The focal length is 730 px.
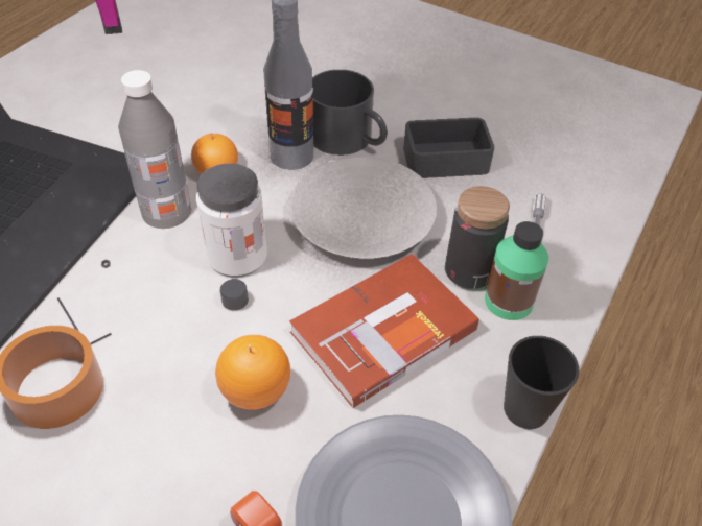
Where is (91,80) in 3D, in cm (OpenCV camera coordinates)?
(-39.0, -27.4, 111.4)

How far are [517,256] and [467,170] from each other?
0.814 feet

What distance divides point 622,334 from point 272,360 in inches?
50.70

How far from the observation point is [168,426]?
0.733 m

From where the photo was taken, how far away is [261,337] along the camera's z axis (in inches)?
28.73

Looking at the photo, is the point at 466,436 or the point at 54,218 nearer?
the point at 466,436

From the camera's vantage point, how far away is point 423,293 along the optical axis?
0.826 metres

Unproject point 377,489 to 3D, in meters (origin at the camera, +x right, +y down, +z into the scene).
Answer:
(0.025, 0.213, 0.688)

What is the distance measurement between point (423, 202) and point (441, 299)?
0.159m

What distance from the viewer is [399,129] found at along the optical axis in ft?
3.459

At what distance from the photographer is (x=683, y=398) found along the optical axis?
1.650 meters

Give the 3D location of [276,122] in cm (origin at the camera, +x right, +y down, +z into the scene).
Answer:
(-9.5, -17.9, 93.7)

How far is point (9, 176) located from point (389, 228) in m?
0.490

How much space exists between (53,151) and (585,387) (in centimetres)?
123.0

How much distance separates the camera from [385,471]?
2.300ft

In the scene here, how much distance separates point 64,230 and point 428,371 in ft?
1.533

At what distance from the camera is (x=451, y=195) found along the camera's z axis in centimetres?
96.5

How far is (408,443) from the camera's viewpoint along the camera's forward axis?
2.335 ft

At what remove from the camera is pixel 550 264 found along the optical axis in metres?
0.888
